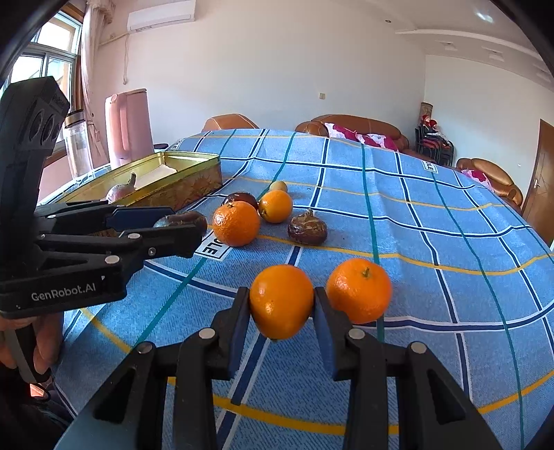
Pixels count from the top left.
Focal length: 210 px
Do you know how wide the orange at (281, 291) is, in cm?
~3.2 centimeters
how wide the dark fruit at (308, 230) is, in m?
~0.039 meters
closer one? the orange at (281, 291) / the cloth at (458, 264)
the orange
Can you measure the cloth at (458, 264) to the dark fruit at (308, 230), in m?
~0.185 meters
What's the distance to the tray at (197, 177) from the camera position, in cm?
~28.2 centimeters
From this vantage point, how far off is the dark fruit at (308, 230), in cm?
~19.9 centimeters
